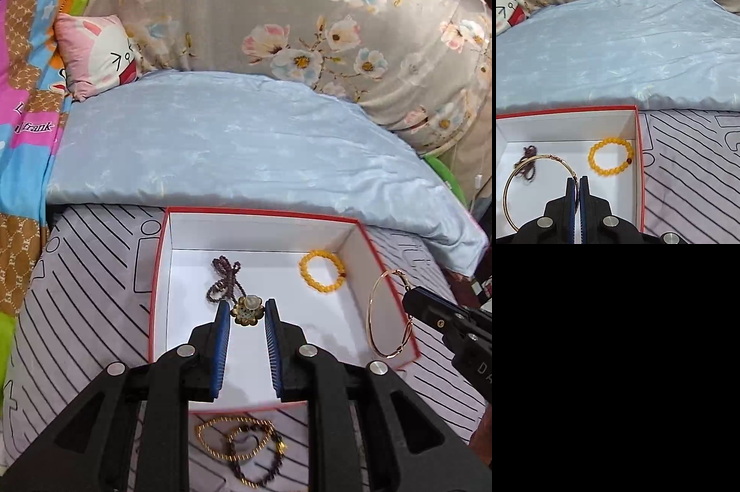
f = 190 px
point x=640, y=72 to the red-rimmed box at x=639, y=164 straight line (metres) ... 0.21
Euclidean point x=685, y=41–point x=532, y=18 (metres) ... 0.72
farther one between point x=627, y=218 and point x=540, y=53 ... point x=540, y=53
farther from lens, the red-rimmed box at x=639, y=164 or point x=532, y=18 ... point x=532, y=18
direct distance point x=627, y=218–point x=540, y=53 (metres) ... 0.45
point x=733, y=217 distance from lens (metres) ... 0.19
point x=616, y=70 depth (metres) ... 0.37
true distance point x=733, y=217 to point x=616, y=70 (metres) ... 0.32
